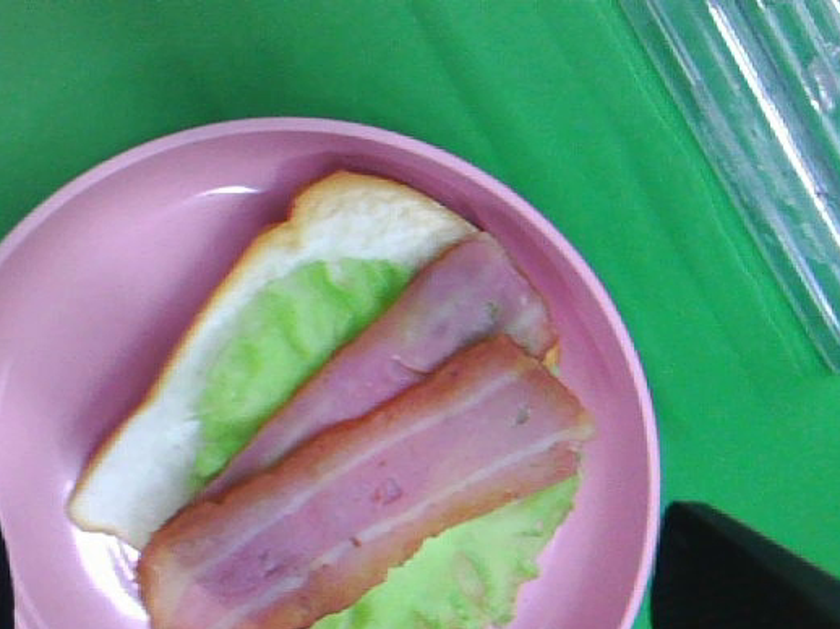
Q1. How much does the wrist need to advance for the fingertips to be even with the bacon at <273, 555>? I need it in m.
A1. 0.082 meters.

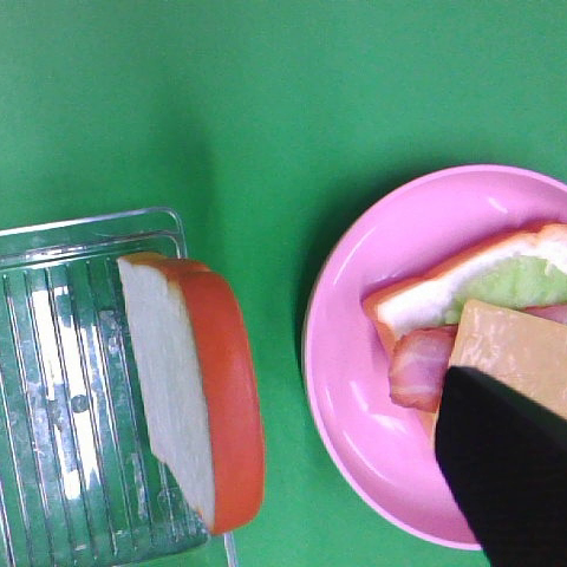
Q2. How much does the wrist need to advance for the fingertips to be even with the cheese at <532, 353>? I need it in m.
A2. 0.168 meters.

